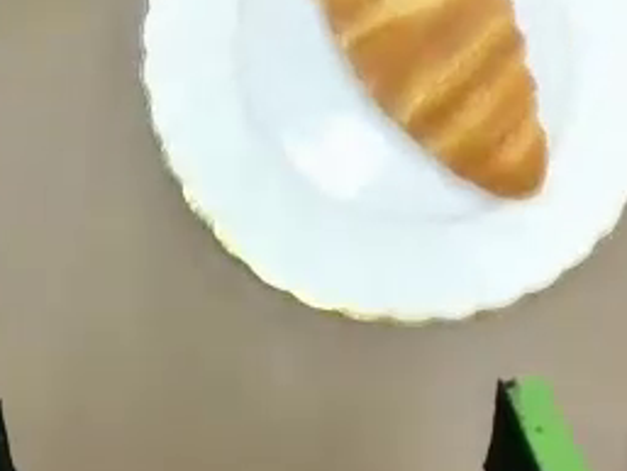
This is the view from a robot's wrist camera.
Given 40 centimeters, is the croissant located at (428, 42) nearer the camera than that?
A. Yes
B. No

A

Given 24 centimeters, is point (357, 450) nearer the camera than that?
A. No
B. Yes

A

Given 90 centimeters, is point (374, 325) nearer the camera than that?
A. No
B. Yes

B

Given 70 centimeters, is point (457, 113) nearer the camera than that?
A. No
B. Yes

B

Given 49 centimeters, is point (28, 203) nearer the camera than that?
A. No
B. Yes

B

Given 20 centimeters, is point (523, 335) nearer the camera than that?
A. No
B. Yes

A

